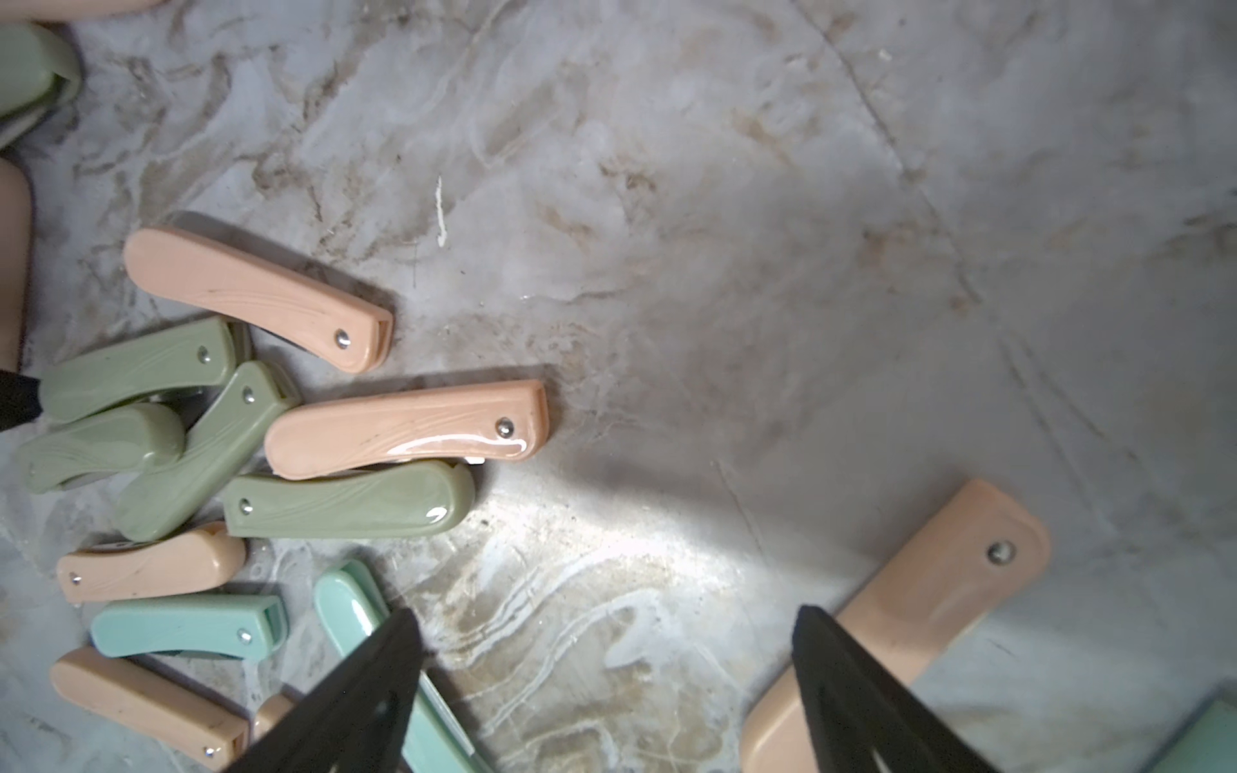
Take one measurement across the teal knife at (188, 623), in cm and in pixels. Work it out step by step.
Physical span: about 2.4 cm
Endpoints: (188, 654), (189, 594)
Span in pixels = sqrt((189 - 188)^2 + (654 - 594)^2) = 60 px
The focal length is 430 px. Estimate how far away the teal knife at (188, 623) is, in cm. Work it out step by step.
Depth = focal length * physical span / span in pixels = 430 * 2.4 / 60 = 17.2 cm
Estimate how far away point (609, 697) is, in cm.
13.7
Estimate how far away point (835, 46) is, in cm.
10.0
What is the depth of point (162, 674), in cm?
19.0
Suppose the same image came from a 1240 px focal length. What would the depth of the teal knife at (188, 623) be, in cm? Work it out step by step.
Depth = focal length * physical span / span in pixels = 1240 * 2.4 / 60 = 49.6 cm
